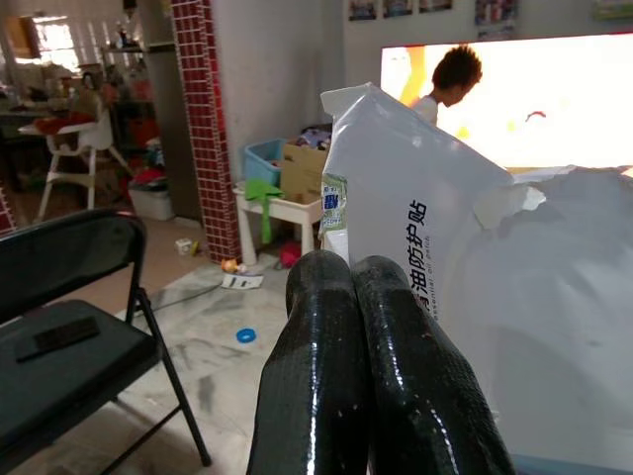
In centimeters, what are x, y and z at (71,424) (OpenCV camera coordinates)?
(-48.3, 36.3, 78.0)

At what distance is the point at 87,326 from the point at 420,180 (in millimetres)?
1015

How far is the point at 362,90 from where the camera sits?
0.424ft

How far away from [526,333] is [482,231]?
0.133 feet

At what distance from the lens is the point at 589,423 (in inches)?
5.07

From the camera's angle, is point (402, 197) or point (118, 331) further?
point (118, 331)

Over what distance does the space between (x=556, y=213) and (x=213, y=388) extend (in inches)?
50.95

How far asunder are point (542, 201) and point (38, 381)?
973 mm

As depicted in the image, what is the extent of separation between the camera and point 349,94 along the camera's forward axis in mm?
129

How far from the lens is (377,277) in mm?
82

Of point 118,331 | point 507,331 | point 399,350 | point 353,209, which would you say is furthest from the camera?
point 118,331

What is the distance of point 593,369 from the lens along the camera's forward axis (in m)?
0.136

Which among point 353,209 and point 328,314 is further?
point 353,209

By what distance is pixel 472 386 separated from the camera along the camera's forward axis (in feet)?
0.197

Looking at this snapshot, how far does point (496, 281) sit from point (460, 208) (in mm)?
31

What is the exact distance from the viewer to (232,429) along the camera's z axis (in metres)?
1.129

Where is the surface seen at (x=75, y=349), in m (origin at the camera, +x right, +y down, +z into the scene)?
(-0.535, 0.246, 0.878)

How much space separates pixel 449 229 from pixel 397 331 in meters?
0.090

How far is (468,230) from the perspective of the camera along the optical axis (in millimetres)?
152

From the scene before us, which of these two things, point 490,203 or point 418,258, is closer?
point 418,258

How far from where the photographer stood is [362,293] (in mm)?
79

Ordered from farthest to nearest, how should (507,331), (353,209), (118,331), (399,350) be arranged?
(118,331)
(507,331)
(353,209)
(399,350)

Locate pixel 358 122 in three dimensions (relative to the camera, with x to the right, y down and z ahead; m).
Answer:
(0.012, -0.037, 0.127)
